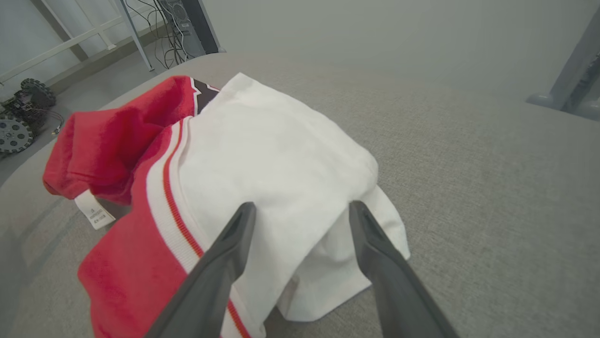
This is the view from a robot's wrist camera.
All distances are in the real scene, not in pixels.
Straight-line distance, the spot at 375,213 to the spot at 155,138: 6 inches.
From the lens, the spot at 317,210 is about 4 inches away.
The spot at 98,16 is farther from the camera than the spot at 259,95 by 70 inches.
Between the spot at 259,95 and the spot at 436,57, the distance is 19 inches.
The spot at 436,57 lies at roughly 19 inches from the camera.
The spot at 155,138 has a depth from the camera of 7 inches.
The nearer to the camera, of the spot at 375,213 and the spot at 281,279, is the spot at 281,279.
